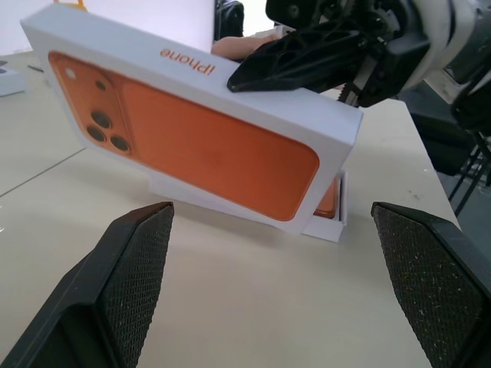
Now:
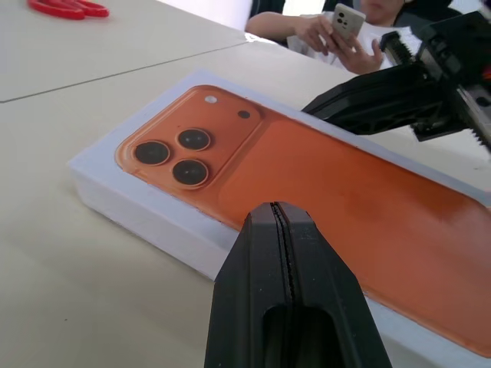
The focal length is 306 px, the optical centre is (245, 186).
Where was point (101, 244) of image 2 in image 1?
hidden
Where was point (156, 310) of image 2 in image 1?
[188, 226]
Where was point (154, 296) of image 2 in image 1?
[186, 221]
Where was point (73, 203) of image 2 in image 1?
[136, 193]
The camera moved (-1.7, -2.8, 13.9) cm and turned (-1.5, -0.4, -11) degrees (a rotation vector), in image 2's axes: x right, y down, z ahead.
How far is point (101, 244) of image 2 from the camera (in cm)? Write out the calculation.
Match in image 1: hidden, so can't triangulate
Depth ≈ 12.2 cm
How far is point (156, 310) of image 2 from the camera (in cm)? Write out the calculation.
Match in image 1: (188, 226)
Lens distortion: small
Without the rotation = (188, 226) rotated by (1.5, 0.4, 11) degrees = (185, 207)
Parallax in y = 207 - 310 = -103 px
Pixels from centre = 207 - 186 = 21 px
Depth = (focal length × move down - pixels from centre × move ahead) / parallax = (306 × (-2.8) - 21 × 13.9) / (-103) = (-856.8 - 291.9) / (-103) = -1148.7 / (-103) = 11.2 cm
